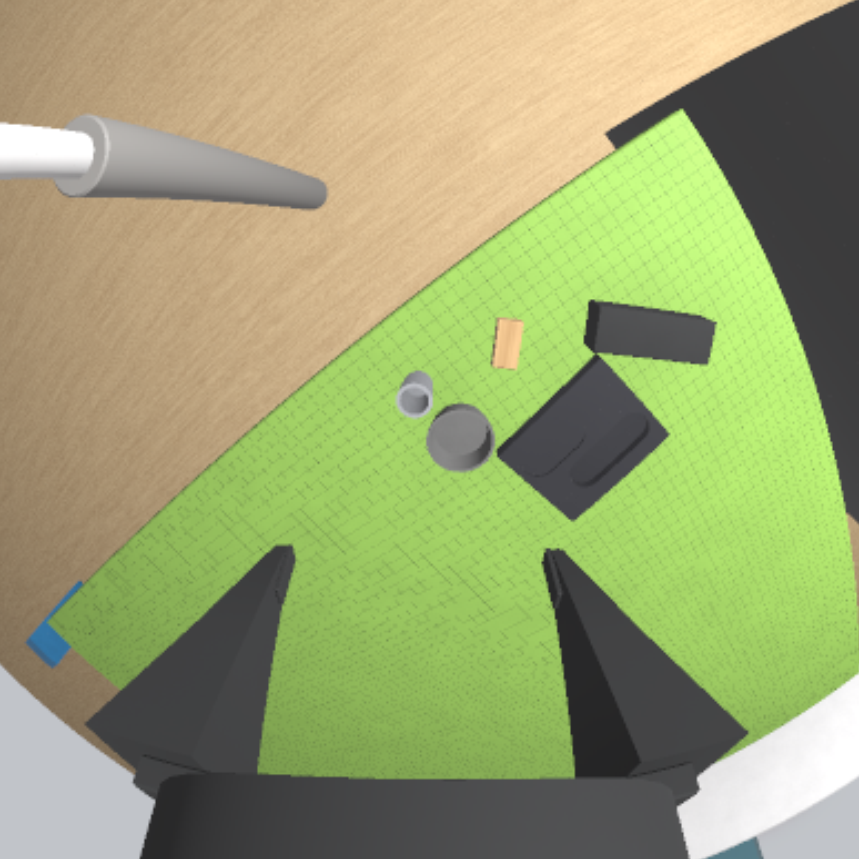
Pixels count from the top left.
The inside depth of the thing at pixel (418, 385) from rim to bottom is 4.0 cm.
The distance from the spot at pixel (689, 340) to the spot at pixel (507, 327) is 16.4 cm.
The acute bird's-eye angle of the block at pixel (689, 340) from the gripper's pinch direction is 2°.
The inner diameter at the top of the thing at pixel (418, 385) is 2.4 cm.
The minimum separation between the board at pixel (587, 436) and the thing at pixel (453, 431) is 1.1 cm.
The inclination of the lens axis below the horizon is 66°.
